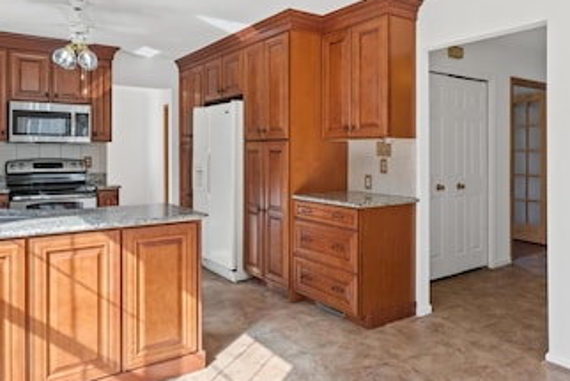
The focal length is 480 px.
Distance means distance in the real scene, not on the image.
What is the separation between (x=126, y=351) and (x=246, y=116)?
8.06 feet

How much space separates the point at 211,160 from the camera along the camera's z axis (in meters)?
4.79

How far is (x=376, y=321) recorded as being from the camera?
11.3ft

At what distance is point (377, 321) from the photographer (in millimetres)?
3453

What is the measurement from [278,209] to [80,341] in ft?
6.68

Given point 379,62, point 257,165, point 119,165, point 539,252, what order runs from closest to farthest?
1. point 379,62
2. point 257,165
3. point 539,252
4. point 119,165

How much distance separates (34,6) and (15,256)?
2516 mm

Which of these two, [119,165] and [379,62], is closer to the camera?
[379,62]

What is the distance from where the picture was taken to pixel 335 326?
3483mm

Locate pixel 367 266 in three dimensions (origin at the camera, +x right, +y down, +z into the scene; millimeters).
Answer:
(585, 525, 3399)

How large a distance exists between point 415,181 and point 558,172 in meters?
1.09

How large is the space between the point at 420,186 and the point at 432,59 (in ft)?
4.67

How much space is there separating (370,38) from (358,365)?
2.30 metres

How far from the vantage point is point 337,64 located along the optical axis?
391cm

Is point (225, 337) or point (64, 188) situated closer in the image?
point (225, 337)

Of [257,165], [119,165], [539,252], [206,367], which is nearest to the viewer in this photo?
[206,367]

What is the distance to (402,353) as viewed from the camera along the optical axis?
3.02 meters

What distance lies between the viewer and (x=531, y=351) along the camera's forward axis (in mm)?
3005

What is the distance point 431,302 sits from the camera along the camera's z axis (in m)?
4.00

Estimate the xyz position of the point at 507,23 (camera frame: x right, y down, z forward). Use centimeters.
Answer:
(142, -107, 294)

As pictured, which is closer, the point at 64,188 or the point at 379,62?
the point at 379,62

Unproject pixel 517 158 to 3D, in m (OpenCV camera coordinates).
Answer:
(3.18, -0.45, 6.41)

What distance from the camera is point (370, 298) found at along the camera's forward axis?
3.43 meters
